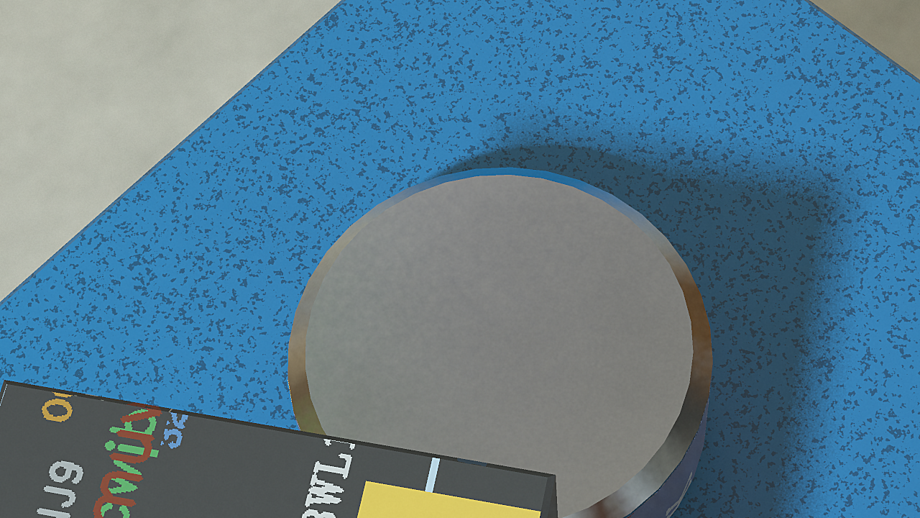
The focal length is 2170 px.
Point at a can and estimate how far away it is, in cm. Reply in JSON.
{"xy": [512, 338], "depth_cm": 43.0}
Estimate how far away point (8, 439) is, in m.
0.260
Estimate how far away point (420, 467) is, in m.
0.255
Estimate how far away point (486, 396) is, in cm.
42.5
